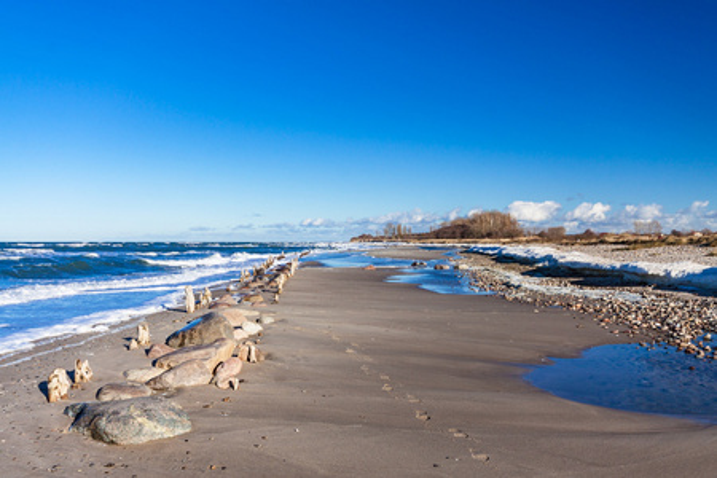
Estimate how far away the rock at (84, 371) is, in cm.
665.2
